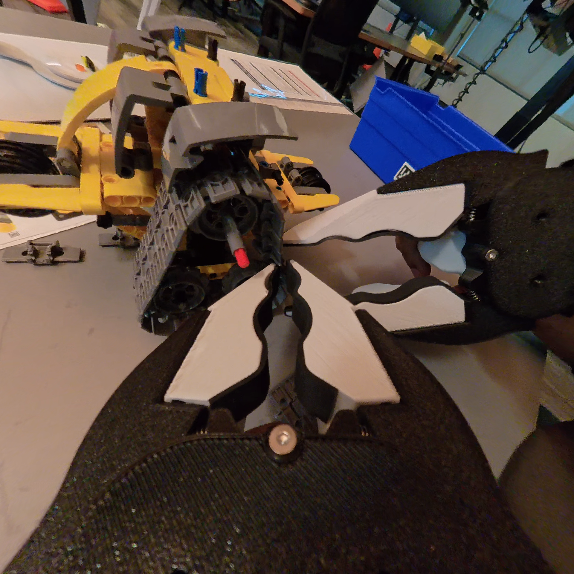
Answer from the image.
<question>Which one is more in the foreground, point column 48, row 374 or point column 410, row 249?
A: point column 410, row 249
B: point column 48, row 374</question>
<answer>B</answer>
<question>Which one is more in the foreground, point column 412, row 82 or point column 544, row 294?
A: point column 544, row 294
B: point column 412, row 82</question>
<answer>A</answer>
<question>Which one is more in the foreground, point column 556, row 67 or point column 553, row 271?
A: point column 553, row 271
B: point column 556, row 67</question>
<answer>A</answer>
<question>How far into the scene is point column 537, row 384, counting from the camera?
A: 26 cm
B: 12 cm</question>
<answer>A</answer>
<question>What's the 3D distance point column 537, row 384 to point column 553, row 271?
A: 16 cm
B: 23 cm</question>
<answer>B</answer>
